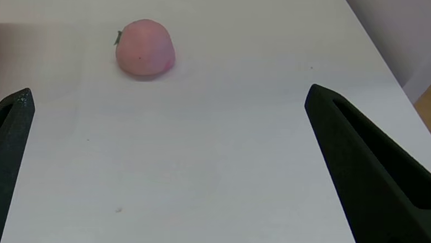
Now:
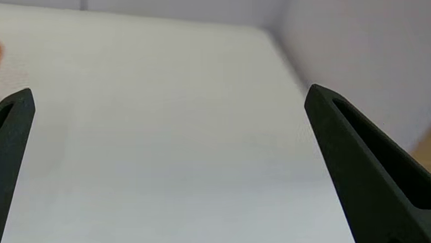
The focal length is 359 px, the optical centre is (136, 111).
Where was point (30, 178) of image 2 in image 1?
[47, 100]
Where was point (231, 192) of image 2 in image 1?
[255, 103]
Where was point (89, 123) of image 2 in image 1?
[103, 41]
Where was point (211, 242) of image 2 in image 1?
[234, 152]
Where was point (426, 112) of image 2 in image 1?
out of view
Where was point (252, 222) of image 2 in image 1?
[277, 132]
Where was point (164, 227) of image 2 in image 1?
[185, 140]
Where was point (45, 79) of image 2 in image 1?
out of view
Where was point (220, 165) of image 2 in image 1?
[243, 76]
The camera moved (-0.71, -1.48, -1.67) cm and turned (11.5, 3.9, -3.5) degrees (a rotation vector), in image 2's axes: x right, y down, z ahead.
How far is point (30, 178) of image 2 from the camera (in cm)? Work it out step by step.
In image 1: (47, 100)
Lens distortion: small
Without the rotation = (47, 100) rotated by (-11.5, -3.9, 3.5) degrees = (18, 167)
Shift in x = 18 − 30 = -12 px
Pixels from centre = 18 − 136 = -118 px
Depth = (focal length × move right − pixels from centre × move ahead) / shift = (359 × (-0.71) − (-118) × (-1.67)) / (-12) = (-254.89 − 197.06) / (-12) = -451.95 / (-12) = 37.7 cm
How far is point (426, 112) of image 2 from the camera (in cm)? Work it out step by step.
In image 1: out of view, so can't triangulate
Depth ≈ 38.3 cm
